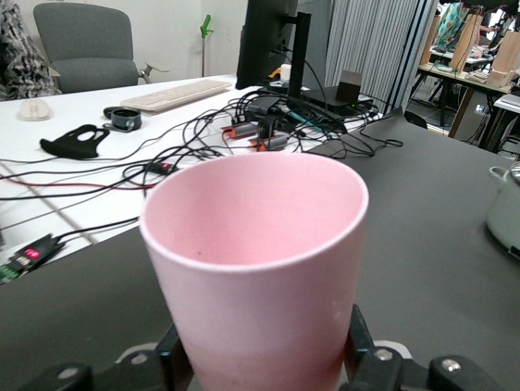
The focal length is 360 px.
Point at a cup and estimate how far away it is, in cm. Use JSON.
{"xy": [253, 236], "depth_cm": 15.0}
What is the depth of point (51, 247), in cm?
52.5
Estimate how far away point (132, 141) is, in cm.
87.9
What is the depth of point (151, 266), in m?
0.536
